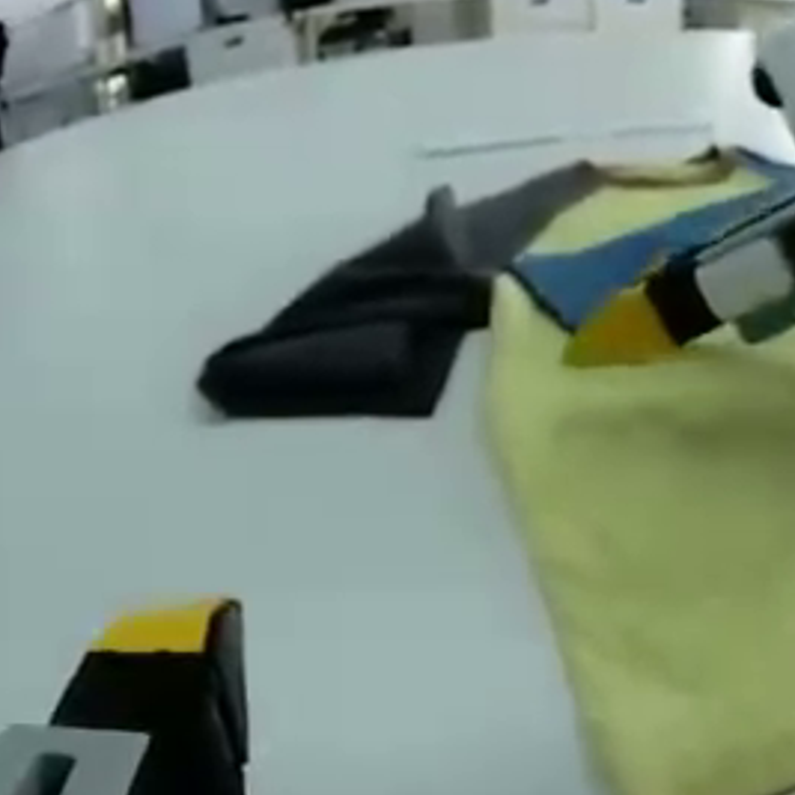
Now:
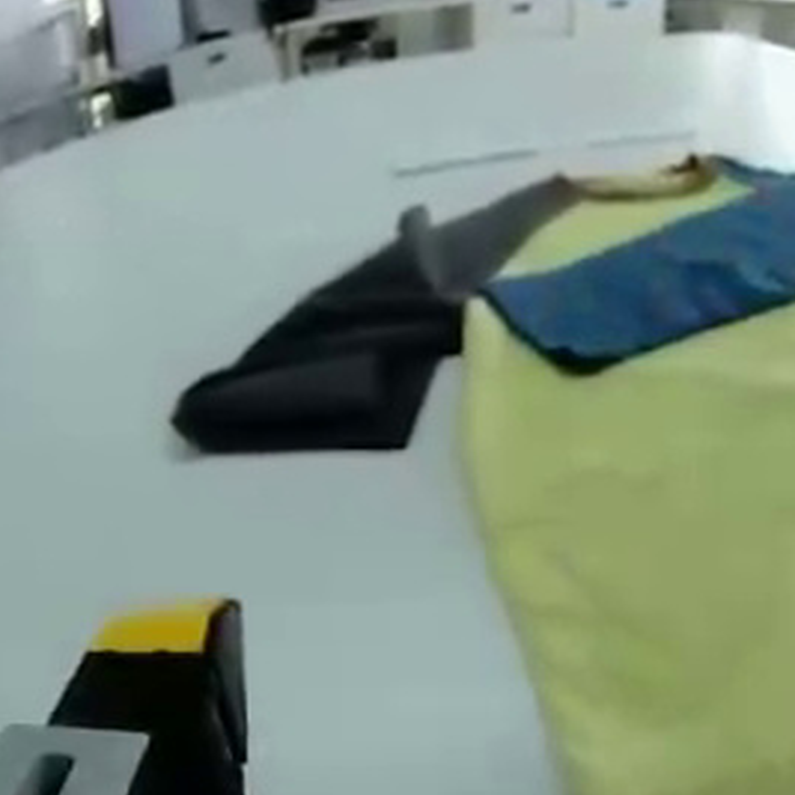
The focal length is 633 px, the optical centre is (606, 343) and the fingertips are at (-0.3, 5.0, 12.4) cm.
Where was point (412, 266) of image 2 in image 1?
[438, 243]
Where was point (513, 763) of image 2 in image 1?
[536, 726]
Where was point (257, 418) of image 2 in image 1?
[284, 383]
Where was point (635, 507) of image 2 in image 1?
[658, 478]
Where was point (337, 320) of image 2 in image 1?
[365, 291]
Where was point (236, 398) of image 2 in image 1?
[262, 363]
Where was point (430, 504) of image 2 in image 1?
[455, 472]
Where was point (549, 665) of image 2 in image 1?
[574, 631]
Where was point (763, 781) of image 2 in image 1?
[782, 746]
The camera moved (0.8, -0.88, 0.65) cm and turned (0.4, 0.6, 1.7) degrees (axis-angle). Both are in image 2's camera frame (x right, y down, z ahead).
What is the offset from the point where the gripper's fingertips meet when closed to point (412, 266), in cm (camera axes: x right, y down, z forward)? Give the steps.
Match in image 1: (438, 243)
Lens distortion: too large to triangulate
Depth by eye ≈ 34.4 cm
Right of the camera ≈ -11.0 cm
Down from the camera ≈ -4.4 cm
Offset = (right, down, depth) - fingertips = (-11.0, -4.4, 34.4) - (-0.3, 5.0, 12.4) = (-10.7, -9.4, 22.0) cm
Between the fingers? no
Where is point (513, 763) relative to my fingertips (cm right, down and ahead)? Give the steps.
Match in image 1: (536, 726)
Lens distortion: too large to triangulate
Depth by eye ≈ 15.0 cm
Right of the camera ≈ -2.7 cm
Down from the camera ≈ 12.0 cm
Offset = (right, down, depth) - fingertips = (-2.7, 12.0, 15.0) - (-0.3, 5.0, 12.4) = (-2.4, 7.0, 2.6) cm
Between the fingers? no
